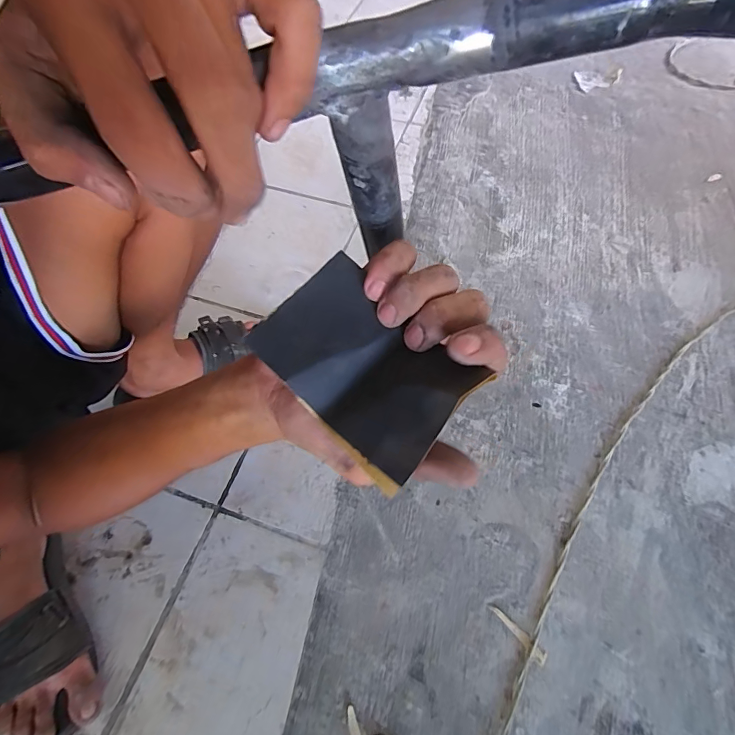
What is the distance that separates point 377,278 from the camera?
0.21m

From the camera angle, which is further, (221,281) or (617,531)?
(221,281)

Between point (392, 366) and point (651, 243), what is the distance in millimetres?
792

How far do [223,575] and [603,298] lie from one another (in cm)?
72.9

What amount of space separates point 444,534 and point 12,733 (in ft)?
1.71

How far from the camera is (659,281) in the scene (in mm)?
733

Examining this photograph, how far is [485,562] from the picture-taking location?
53.1 centimetres

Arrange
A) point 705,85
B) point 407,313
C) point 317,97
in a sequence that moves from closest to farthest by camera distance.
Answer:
point 317,97 < point 407,313 < point 705,85

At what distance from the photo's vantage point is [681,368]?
25.63 inches

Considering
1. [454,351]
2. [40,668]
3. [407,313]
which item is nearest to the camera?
[454,351]

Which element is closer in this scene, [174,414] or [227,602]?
[174,414]

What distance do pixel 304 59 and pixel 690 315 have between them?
0.80 m

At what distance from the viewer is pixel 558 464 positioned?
1.932ft

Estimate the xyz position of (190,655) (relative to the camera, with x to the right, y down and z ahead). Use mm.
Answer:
(-211, 344, 499)

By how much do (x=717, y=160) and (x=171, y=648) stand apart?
50.83 inches

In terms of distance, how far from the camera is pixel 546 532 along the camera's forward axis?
1.795 ft

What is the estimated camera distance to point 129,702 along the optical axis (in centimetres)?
48.0

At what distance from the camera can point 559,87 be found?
1.00m

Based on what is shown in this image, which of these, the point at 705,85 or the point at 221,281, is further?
the point at 705,85

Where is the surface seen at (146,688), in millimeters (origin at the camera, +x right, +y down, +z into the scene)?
(-257, 373, 485)

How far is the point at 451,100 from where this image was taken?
3.213ft

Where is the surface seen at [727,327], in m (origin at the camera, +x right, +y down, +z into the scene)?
(0.590, -0.065, 0.683)

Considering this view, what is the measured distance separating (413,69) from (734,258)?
0.89 m
